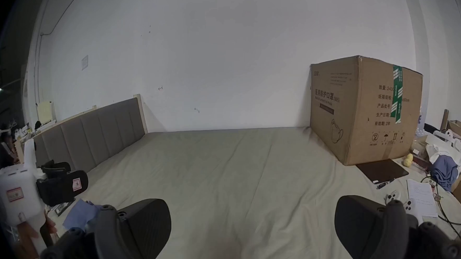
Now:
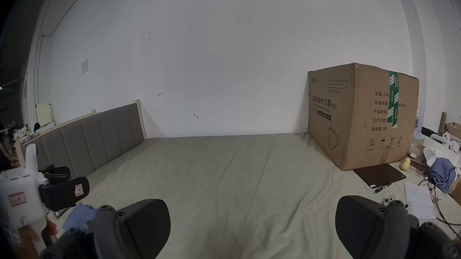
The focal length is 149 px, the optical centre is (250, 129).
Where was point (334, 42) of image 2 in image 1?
[337, 35]
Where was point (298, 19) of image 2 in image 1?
[300, 12]
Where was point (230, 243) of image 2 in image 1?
[230, 239]
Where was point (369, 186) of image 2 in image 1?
[372, 182]
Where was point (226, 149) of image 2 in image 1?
[227, 142]
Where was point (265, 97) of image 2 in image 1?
[267, 91]
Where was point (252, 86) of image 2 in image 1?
[253, 79]
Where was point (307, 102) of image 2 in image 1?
[309, 96]
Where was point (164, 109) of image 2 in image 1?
[165, 103]
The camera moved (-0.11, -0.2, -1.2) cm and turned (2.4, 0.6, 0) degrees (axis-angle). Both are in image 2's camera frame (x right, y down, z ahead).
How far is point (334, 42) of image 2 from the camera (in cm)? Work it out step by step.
Same point in image 1: (337, 35)
Lens distortion: too large to triangulate
Depth by eye ≈ 94.1 cm
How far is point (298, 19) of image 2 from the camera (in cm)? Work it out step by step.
Same point in image 1: (300, 12)
Lens distortion: too large to triangulate
Depth by eye ≈ 91.4 cm
